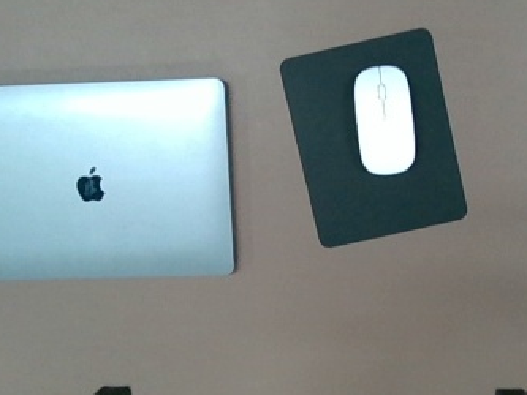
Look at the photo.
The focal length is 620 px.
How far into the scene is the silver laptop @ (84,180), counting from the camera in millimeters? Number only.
659
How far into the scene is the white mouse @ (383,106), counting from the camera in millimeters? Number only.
642
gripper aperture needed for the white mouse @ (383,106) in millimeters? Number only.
58
